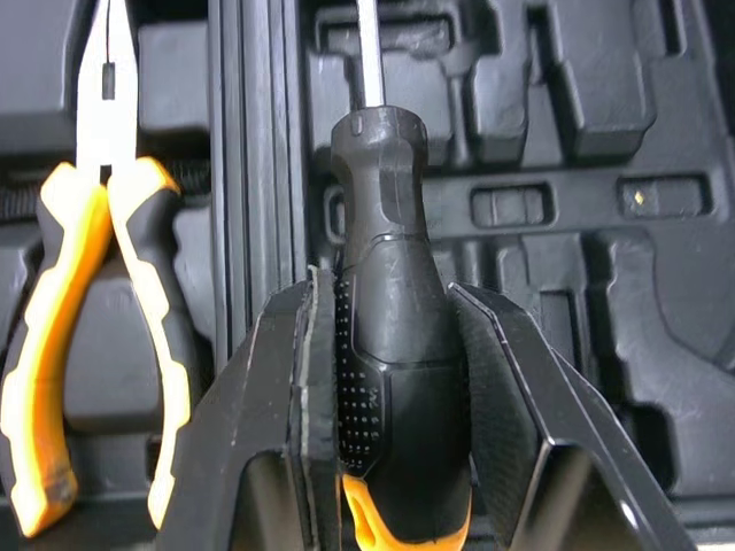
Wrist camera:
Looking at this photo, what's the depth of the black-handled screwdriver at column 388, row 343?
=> Roughly 3.0 inches
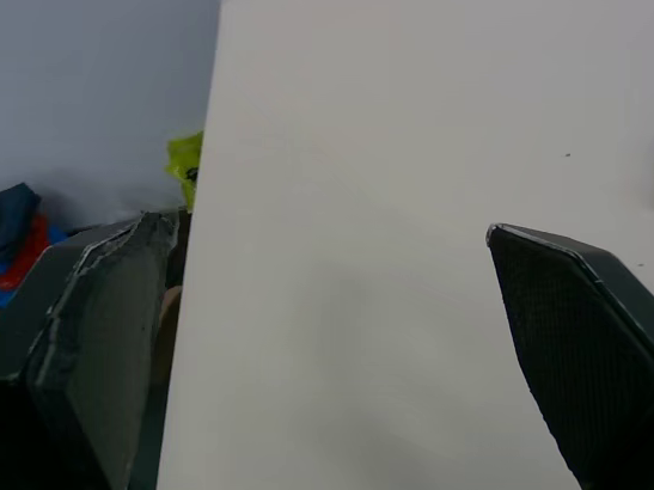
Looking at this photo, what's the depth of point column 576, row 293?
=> Roughly 2.8 inches
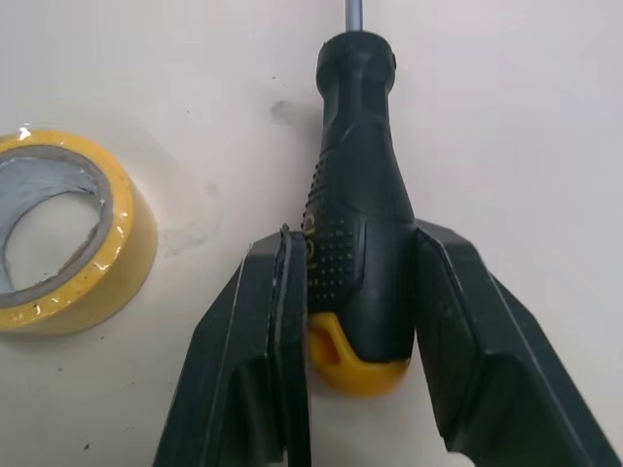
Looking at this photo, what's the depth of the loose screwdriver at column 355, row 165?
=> Roughly 3.6 inches
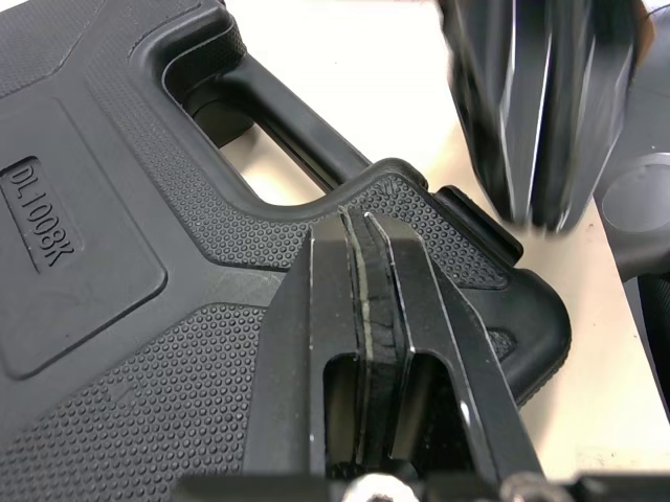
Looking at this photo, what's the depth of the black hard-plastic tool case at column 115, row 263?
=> Roughly 4.4 inches
